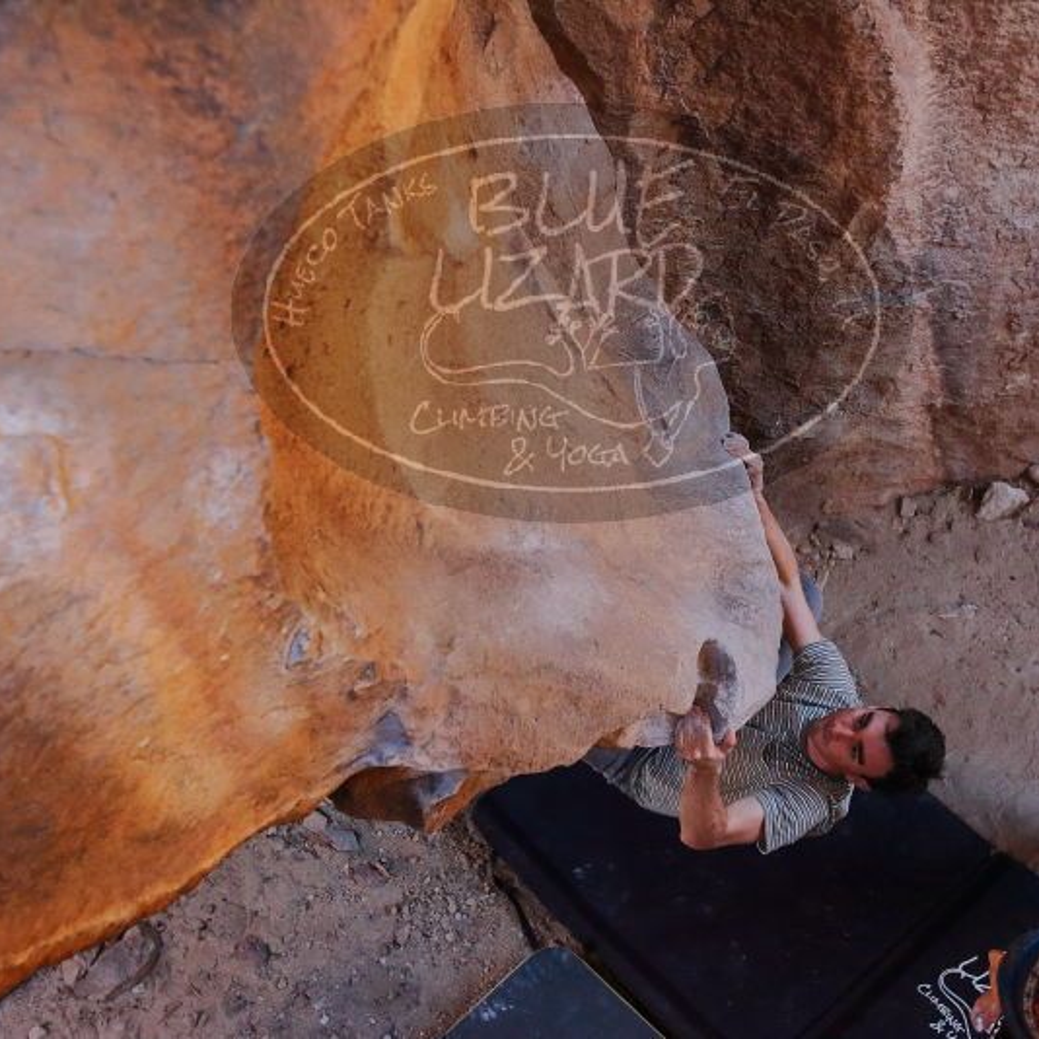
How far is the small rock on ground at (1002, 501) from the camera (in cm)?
295.7
